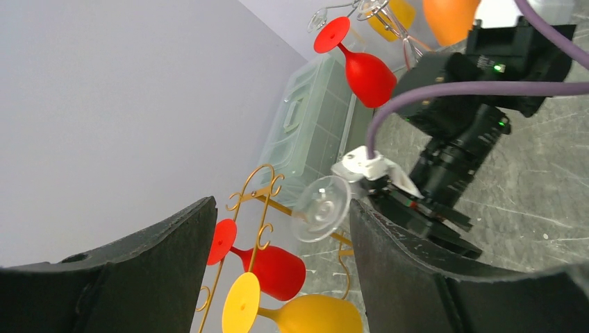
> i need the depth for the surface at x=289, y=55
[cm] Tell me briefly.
The surface at x=289, y=55 has a depth from the camera of 98.1cm.
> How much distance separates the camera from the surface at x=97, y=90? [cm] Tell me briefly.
Along the camera's viewing axis, the surface at x=97, y=90 is 64.5cm out.
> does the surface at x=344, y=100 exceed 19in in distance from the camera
Yes.
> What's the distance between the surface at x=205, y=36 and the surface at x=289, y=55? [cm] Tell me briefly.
The distance of the surface at x=205, y=36 from the surface at x=289, y=55 is about 28.3cm.
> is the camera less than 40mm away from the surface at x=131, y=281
No.
